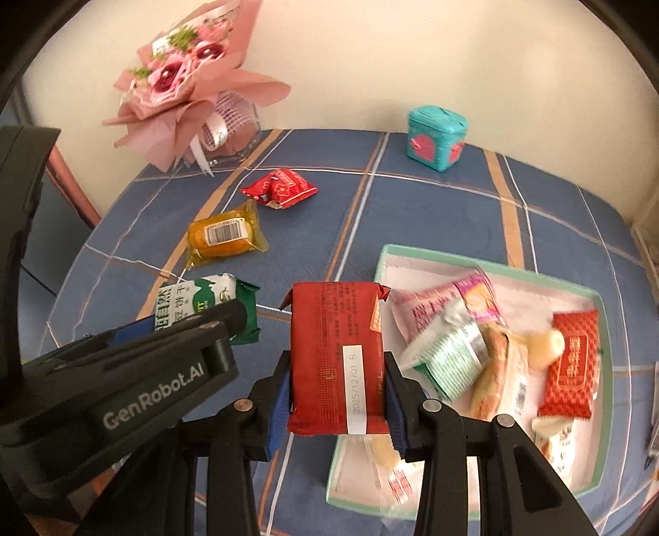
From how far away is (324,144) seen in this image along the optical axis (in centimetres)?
40.0

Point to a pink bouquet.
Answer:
[185,83]

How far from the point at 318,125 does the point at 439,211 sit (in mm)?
324

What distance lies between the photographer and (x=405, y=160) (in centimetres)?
35.5

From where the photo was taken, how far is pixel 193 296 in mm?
137

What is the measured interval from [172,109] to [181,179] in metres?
0.186

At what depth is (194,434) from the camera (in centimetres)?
6.3

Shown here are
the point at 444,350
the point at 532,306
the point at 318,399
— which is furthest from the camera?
the point at 532,306

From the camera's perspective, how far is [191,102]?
0.208 m

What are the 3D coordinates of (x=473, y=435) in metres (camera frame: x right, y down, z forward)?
(0.045, 0.047, 0.063)

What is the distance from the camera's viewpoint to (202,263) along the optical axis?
0.944 feet

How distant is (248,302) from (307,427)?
0.281 feet

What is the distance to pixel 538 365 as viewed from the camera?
177mm

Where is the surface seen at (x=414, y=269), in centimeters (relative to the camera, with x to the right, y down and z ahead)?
(8.3, -2.2, 25.1)

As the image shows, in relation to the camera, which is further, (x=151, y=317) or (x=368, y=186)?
(x=368, y=186)

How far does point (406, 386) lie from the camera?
8.8cm

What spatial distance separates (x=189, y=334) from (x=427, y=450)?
0.079m

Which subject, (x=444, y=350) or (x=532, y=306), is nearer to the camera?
(x=444, y=350)

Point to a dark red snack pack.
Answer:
[336,354]
